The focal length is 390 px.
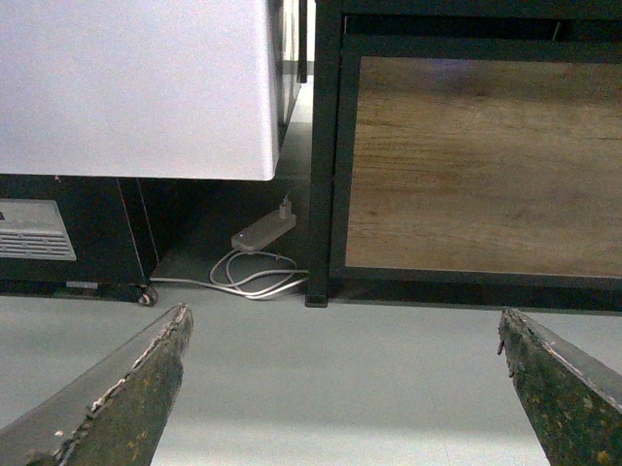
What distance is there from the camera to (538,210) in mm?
744

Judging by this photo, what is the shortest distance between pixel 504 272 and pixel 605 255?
0.202 m

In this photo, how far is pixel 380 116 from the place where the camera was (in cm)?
66.4

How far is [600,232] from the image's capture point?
0.763 meters

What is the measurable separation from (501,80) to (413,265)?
385 mm

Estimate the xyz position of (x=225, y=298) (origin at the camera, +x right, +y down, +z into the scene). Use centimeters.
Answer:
(-19.8, 14.4, 91.0)

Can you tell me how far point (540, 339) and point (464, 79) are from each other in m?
0.638

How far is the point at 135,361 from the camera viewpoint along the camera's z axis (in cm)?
7.5

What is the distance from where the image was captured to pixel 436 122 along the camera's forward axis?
0.667 metres

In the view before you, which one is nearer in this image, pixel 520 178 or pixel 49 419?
pixel 49 419

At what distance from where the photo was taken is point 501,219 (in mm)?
760

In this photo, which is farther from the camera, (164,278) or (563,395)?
(164,278)

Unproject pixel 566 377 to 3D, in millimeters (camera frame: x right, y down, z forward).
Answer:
(50, 28, 76)

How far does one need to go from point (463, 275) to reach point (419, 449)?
14.14 inches

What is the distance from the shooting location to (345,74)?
622 millimetres

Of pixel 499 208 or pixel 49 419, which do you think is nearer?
pixel 49 419

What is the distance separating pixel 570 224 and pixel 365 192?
412 mm

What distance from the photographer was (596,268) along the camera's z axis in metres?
0.811

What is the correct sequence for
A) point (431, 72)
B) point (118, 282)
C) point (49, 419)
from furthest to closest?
1. point (118, 282)
2. point (431, 72)
3. point (49, 419)

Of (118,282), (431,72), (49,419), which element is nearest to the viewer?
(49,419)

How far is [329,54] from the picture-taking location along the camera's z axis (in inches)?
23.80

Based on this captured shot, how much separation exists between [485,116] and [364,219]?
11.06 inches

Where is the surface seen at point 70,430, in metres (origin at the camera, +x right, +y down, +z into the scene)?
(-0.037, 0.030, 0.059)
